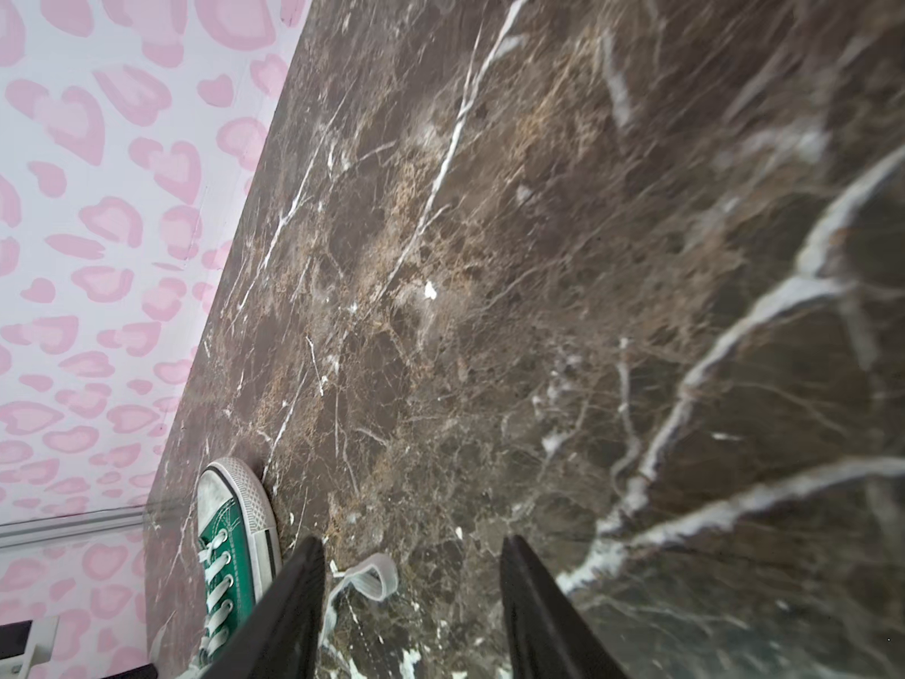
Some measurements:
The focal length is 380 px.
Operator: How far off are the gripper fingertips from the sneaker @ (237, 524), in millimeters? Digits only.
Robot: 288
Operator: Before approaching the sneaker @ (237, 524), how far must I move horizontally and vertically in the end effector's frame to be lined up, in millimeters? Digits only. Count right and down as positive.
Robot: [-145, 189]
